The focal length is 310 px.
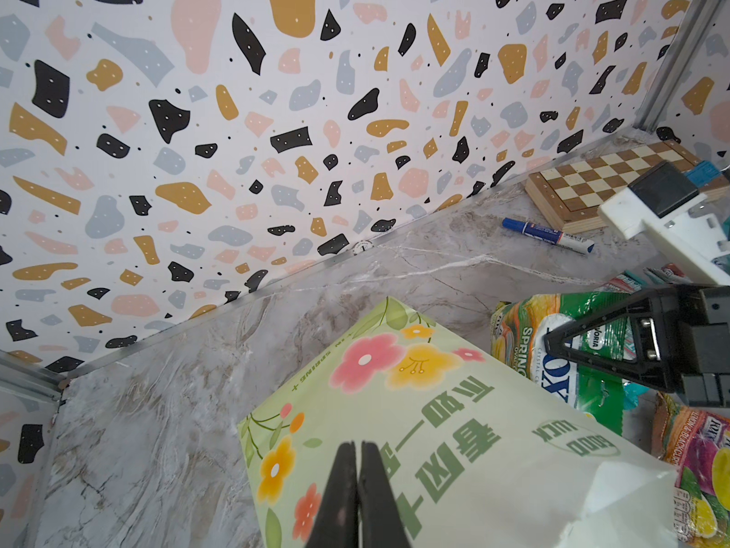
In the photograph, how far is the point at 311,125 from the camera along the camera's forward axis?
1.358 ft

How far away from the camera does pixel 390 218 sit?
1.875 ft

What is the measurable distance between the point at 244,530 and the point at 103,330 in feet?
1.25

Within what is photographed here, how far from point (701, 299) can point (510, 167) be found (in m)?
0.47

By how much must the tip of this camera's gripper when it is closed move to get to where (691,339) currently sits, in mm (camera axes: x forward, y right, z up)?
(94, 201, 16)

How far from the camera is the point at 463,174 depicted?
0.57m

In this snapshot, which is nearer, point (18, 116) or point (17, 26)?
point (17, 26)

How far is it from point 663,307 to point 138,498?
0.56m

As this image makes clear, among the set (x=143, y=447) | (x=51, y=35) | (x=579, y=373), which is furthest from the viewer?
(x=143, y=447)

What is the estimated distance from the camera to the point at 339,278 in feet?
1.70

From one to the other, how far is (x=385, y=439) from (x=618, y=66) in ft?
2.29

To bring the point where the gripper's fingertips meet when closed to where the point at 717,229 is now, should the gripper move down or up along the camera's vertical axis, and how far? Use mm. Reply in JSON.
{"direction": "up", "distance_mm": 82}

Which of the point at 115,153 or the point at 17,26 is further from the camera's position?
the point at 115,153

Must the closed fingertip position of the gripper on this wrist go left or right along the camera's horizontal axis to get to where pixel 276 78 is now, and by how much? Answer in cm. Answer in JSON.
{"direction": "left", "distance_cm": 10.3}

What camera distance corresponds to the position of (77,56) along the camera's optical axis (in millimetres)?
291

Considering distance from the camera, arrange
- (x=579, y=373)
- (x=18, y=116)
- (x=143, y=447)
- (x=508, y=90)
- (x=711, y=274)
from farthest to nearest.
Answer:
1. (x=508, y=90)
2. (x=143, y=447)
3. (x=18, y=116)
4. (x=579, y=373)
5. (x=711, y=274)

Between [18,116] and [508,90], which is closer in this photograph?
[18,116]

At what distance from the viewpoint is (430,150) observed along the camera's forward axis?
0.51 metres

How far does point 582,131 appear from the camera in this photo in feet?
1.98

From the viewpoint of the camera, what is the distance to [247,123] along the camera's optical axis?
383mm

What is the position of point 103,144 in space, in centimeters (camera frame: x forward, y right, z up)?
(34.1, -28.8, 13.3)

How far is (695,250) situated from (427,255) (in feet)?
1.08

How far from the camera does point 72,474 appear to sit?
1.311 feet

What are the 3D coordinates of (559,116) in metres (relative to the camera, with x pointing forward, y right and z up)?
(0.561, 0.347, 0.263)

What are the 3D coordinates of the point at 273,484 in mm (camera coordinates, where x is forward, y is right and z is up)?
(194, -60, -129)

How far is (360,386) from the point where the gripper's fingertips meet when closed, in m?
0.13

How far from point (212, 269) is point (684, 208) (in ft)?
1.79
